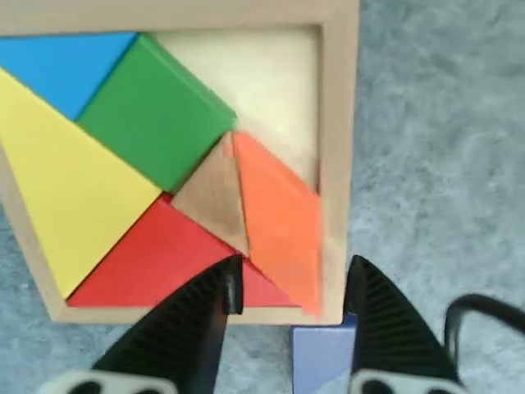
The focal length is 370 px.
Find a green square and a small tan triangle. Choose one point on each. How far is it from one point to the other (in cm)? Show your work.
Green square: at (155, 122), depth ~ 11.4 cm
Small tan triangle: at (214, 201), depth ~ 12.4 cm
Difference across the image ~ 2.9 cm
Depth difference = 12.4 - 11.4 = 1.0 cm
Straight-line distance = sqrt(difference across the image**2 + depth difference**2) = sqrt(2.9**2 + 1.0**2) = 3.1 cm
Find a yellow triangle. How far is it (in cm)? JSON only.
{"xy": [74, 198], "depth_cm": 12.7}
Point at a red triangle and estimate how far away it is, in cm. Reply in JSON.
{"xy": [164, 268], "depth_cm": 13.8}
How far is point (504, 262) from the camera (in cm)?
14.1
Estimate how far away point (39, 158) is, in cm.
12.1
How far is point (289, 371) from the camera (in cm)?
17.3
